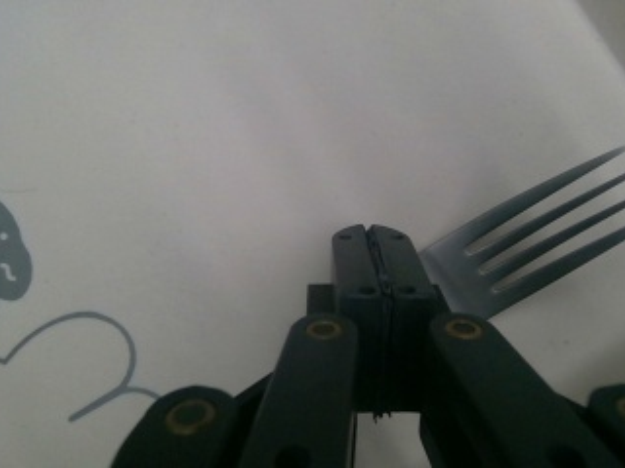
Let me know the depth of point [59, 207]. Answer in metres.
The image puts point [59, 207] at a depth of 0.118 m.
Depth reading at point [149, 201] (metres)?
The distance from the camera to point [149, 201] is 0.117 m.
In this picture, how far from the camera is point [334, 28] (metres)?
Along the camera's viewing axis, point [334, 28] is 0.120 m out.
